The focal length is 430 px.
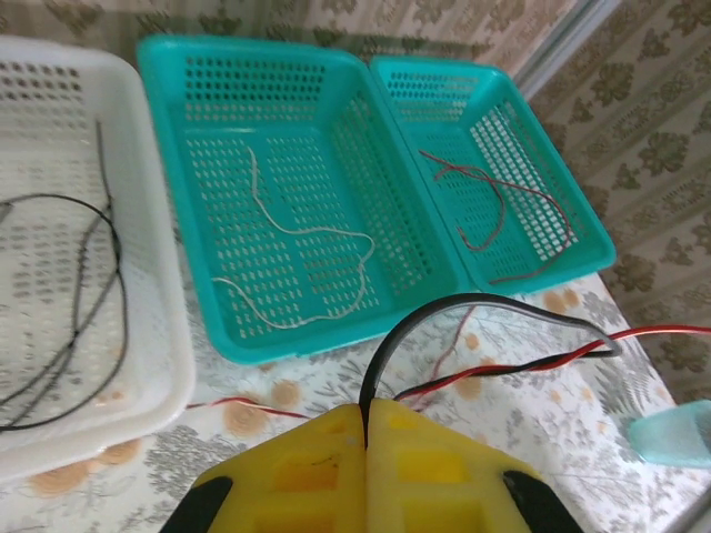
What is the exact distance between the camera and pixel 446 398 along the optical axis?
49.8cm

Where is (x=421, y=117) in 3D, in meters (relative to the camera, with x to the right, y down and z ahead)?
(0.098, -0.235, 0.677)

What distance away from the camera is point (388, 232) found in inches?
20.45

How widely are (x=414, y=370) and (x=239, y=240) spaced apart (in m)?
0.248

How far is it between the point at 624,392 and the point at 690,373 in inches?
6.05

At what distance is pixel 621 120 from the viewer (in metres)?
0.691

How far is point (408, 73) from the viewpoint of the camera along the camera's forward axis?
0.595 meters

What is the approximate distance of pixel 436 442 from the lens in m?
0.073

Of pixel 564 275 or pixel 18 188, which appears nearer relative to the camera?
pixel 18 188

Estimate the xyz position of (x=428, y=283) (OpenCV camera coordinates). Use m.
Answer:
(0.075, 0.018, 0.473)

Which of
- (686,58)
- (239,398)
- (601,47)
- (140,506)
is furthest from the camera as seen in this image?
(601,47)

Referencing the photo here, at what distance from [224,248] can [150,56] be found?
0.202m

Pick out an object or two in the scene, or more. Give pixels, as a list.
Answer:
- black cable [467, 301]

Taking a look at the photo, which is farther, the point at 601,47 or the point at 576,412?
the point at 601,47

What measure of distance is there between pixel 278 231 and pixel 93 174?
7.84 inches

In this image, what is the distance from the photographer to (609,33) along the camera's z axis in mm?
681

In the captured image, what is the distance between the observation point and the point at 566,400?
0.566 metres

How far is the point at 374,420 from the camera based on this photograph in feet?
0.265
